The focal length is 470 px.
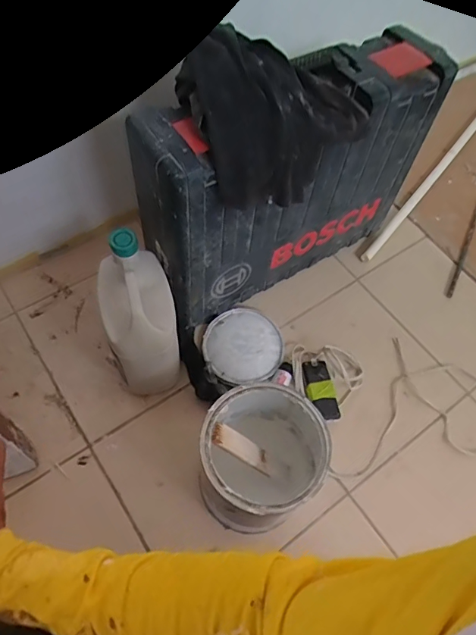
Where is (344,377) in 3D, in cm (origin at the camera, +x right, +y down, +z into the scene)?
(18.9, 10.7, 83.3)

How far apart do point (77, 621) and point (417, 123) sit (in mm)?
796

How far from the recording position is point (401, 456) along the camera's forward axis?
2.683 feet

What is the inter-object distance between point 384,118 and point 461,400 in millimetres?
527

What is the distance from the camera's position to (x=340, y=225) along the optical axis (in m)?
0.914

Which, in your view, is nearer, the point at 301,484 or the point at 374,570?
the point at 374,570

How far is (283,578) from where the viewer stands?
1.104ft

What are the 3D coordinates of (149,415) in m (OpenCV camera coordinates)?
(-0.153, 0.170, 0.814)

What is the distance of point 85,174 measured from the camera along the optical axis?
902 mm

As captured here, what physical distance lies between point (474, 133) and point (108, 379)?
3.637ft

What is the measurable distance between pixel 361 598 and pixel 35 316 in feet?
2.678

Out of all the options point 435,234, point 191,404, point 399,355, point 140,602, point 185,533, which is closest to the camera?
point 140,602

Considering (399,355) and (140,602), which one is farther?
(399,355)

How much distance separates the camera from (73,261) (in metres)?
0.988

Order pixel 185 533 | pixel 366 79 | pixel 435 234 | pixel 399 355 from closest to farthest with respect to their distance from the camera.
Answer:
pixel 366 79, pixel 185 533, pixel 399 355, pixel 435 234

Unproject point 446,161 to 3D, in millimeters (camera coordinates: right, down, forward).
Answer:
(534, -400, 1204)

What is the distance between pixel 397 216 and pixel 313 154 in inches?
20.97

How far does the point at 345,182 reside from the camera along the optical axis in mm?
784

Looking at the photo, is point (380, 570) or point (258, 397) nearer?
point (380, 570)

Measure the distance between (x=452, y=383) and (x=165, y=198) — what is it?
65.1 centimetres

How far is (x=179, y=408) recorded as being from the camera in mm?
812

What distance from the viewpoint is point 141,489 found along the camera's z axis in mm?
757

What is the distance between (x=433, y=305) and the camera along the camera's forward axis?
96.3cm
